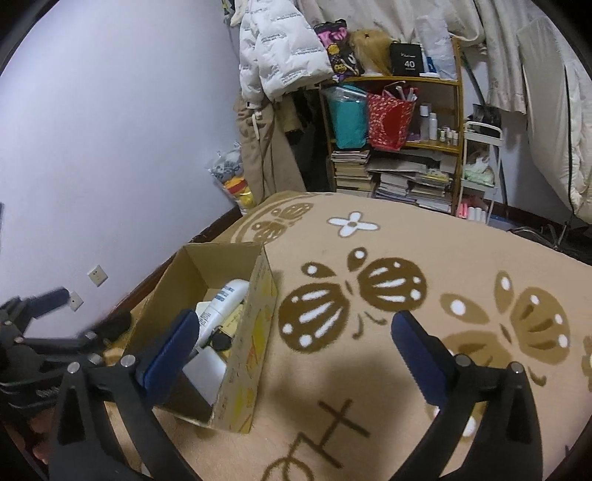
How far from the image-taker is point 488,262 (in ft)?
1.024

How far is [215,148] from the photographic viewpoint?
1.196 m

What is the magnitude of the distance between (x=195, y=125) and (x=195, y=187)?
358 millimetres

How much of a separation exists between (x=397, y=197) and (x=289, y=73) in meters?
0.799

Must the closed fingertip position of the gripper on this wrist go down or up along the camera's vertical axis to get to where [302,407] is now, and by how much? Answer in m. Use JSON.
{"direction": "down", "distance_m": 0.159}

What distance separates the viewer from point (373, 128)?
0.858 metres

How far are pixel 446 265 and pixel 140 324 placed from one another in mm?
481

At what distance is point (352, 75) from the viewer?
82.6 cm

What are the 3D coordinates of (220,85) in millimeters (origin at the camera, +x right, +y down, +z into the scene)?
(-446, -964, 1071)

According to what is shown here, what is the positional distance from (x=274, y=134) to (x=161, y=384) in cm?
118.2

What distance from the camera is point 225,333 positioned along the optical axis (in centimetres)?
27.8

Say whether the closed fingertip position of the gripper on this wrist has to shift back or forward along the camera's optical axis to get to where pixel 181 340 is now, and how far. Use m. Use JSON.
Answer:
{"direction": "back", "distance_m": 0.043}

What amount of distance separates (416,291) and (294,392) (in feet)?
0.757

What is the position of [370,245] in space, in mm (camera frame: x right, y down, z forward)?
(143, -1, 414)

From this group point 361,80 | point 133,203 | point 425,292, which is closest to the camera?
point 425,292

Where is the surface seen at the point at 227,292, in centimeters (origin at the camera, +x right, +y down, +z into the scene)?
(-9.7, 6.7, 31.3)

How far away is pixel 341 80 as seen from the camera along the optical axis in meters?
0.837

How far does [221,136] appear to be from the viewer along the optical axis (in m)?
1.197

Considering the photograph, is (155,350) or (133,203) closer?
(155,350)

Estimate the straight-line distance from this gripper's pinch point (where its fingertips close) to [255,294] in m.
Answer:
0.152

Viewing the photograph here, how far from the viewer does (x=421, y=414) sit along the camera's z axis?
0.181 meters

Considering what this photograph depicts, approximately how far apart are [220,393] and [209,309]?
0.511ft

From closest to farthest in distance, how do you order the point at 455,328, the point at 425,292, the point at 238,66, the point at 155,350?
the point at 155,350, the point at 455,328, the point at 425,292, the point at 238,66

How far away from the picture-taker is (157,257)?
3.587 ft

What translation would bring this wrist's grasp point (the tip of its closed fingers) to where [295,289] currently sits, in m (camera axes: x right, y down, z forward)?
(0.000, 0.035, 0.241)

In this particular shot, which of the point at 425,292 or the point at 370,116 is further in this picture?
the point at 370,116

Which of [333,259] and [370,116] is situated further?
[370,116]
